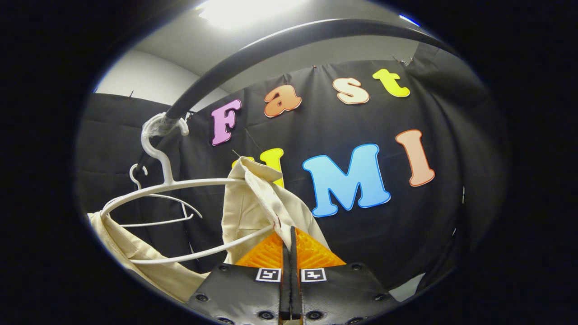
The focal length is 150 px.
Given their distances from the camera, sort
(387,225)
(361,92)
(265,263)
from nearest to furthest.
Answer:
(265,263)
(387,225)
(361,92)

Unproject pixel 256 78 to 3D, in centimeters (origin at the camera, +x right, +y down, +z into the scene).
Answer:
(-58.0, -172.1, 204.8)

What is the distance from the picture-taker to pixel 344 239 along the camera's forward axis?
549 mm

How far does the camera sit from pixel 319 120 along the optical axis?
2.133 ft

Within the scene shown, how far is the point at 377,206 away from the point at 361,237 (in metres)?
0.178

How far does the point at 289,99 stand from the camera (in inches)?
28.51

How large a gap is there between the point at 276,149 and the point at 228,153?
30.3cm

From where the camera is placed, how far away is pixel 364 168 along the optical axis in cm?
55.6

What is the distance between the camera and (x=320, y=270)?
0.213 ft

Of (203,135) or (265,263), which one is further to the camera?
(203,135)

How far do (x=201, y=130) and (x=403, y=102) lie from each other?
130.8 cm

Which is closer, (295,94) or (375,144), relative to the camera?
(375,144)

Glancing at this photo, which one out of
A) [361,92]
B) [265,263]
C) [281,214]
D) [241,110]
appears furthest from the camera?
[241,110]

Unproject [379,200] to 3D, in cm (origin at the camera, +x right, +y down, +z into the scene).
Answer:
(38.3, 16.5, 51.8)

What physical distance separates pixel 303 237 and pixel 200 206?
0.926 metres

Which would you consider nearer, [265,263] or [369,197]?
[265,263]

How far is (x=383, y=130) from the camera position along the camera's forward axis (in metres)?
0.549

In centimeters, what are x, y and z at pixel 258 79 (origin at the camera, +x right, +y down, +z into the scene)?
(-55.3, -171.6, 207.9)

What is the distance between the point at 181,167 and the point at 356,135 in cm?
116.2

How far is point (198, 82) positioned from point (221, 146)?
2.671 feet

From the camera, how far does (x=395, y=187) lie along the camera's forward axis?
0.502 m

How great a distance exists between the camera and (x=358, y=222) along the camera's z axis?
1.772 feet

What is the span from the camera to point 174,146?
86.1 cm
